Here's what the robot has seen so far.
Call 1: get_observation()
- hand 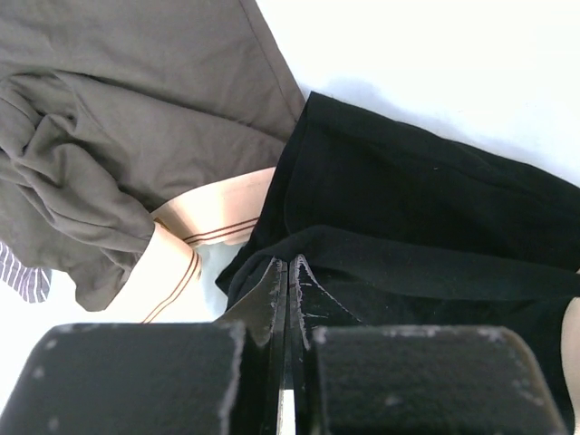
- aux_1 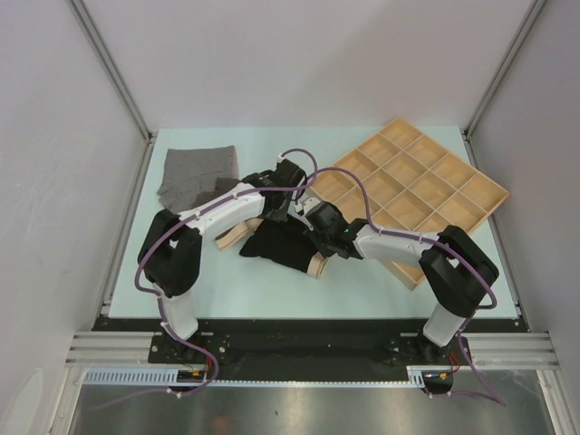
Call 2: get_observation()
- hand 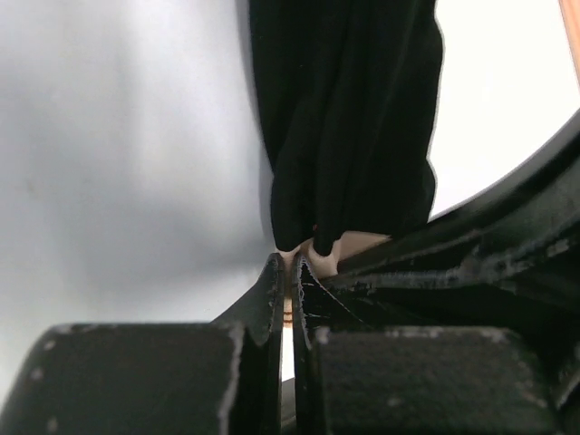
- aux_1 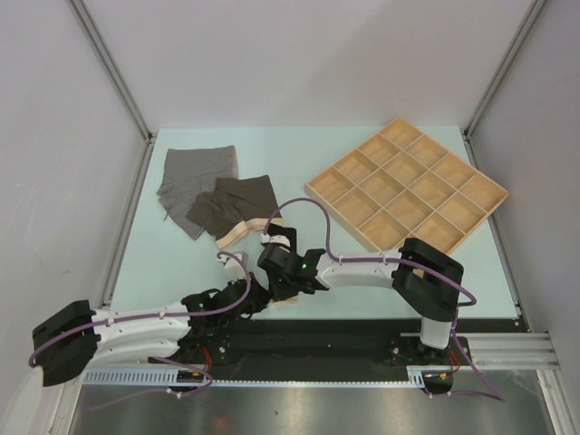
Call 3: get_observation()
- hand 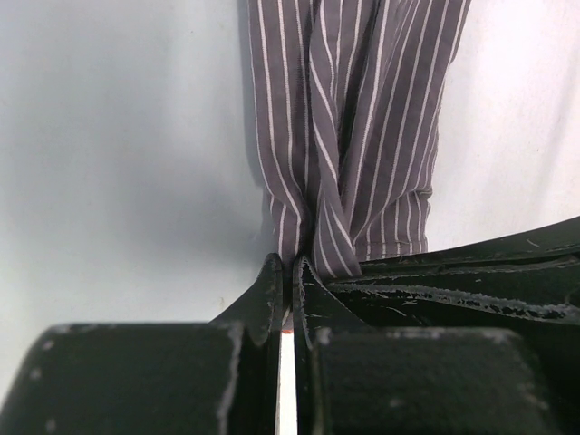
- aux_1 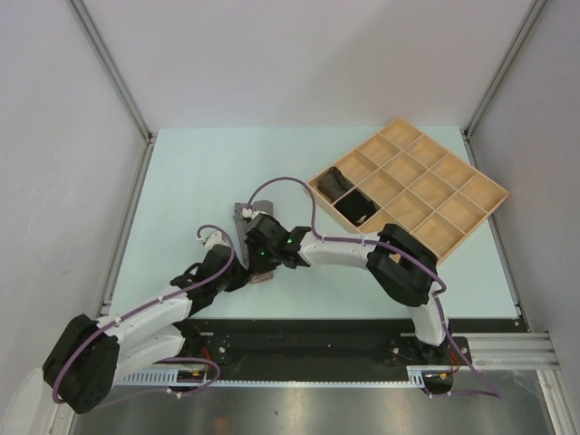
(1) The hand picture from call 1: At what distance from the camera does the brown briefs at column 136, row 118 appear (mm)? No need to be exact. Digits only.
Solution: 209
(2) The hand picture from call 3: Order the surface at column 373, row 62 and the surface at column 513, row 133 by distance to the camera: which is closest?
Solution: surface at column 373, row 62
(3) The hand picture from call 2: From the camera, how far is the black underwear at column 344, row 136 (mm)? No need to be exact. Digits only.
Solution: 144
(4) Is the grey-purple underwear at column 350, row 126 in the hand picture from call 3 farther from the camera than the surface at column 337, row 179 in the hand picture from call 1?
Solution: No
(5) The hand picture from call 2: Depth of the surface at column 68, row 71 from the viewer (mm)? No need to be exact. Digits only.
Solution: 108
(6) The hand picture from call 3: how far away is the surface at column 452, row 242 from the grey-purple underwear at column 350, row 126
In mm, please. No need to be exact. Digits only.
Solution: 105
